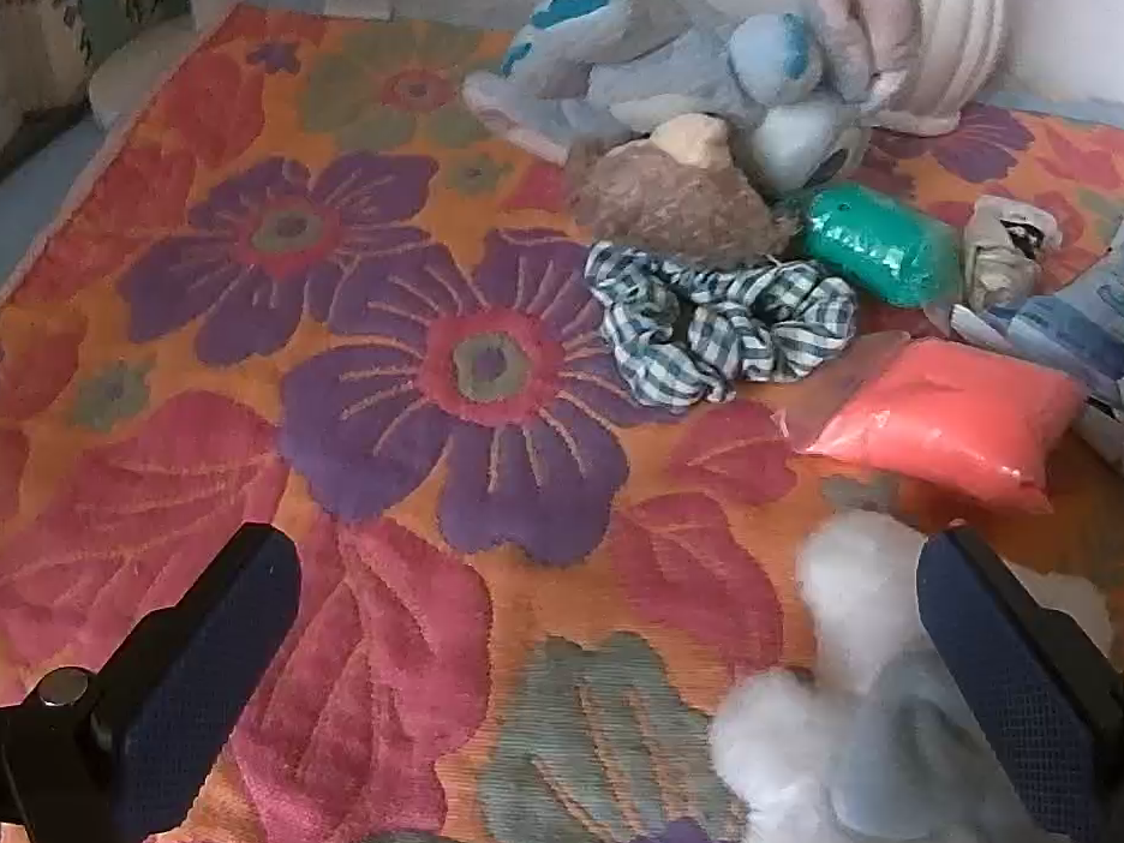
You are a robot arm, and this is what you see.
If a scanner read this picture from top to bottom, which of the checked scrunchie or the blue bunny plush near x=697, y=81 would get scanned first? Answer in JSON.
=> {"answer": "the blue bunny plush"}
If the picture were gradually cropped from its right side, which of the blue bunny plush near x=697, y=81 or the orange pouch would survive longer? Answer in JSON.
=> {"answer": "the blue bunny plush"}
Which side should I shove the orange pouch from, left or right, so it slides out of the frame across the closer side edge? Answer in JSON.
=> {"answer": "left"}
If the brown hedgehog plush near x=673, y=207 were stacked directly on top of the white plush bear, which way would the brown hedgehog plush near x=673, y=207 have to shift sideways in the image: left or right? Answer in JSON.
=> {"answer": "right"}
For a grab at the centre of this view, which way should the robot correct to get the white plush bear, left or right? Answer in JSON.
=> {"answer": "right"}
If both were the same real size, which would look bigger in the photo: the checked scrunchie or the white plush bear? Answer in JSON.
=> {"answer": "the white plush bear"}
